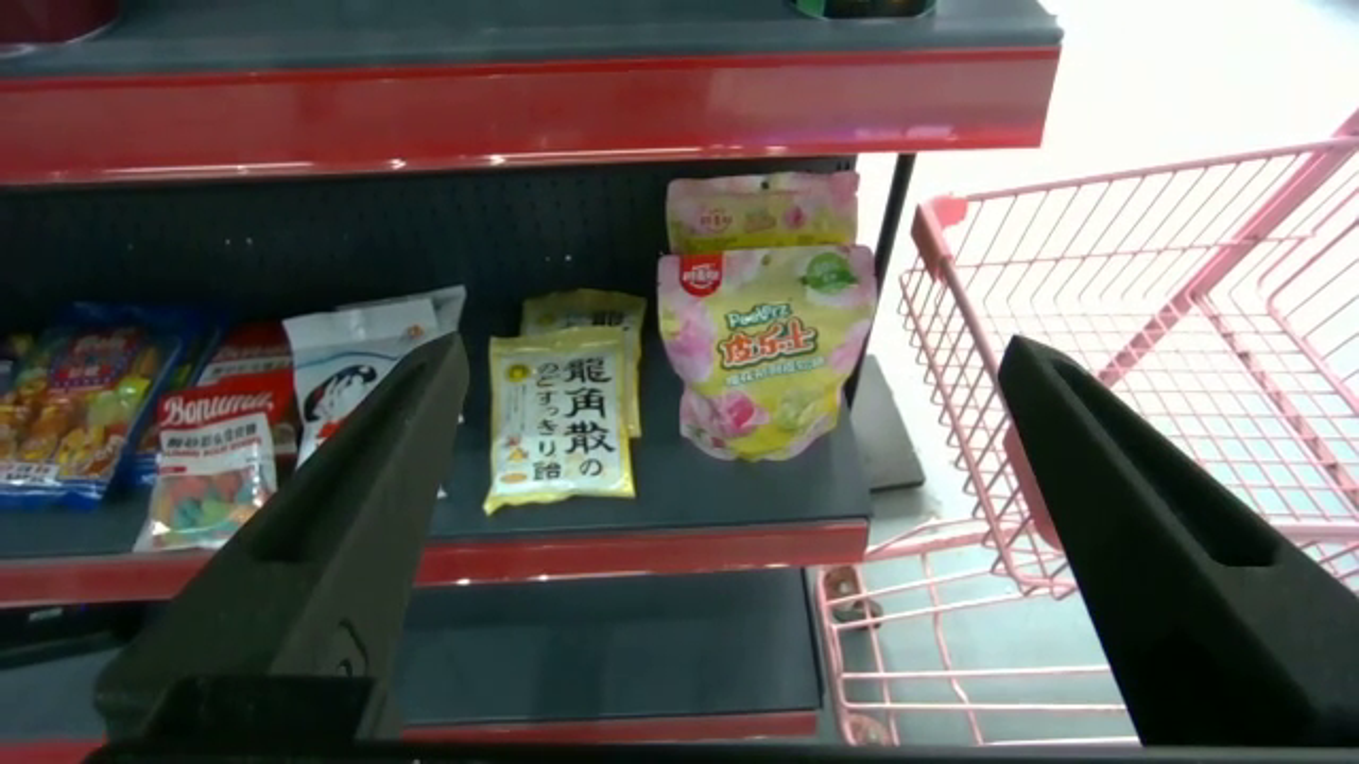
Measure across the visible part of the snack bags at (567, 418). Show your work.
True size ≈ 12.2 cm
Opposite edges: (493, 422), (624, 415)
Size in pixels = √((624 − 493)² + (422 − 415)²) = 131 px
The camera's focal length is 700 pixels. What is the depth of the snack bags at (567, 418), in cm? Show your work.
Distance = focal length × true size / size in pixels = 700 × 12.2 / 131 = 65.2 cm
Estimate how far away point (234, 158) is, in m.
0.281
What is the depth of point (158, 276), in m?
0.728
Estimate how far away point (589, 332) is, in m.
0.688
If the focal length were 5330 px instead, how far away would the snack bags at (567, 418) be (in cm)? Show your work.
Distance = focal length × true size / size in pixels = 5330 × 12.2 / 131 = 496.4 cm
